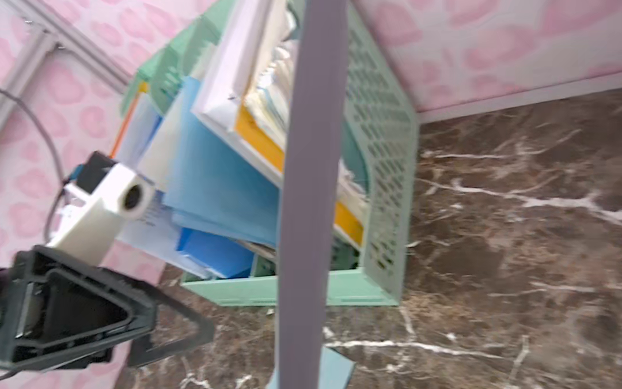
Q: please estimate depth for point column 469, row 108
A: It's roughly 53.7 cm from the lens.
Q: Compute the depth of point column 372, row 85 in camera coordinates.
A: It's about 47.8 cm away.
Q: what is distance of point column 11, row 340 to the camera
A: Roughly 18.1 cm from the viewpoint.
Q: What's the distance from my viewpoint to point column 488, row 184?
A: It's roughly 46.6 cm from the lens.
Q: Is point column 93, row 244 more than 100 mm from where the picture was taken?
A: Yep.
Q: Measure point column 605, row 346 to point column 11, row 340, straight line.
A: About 42.6 cm.
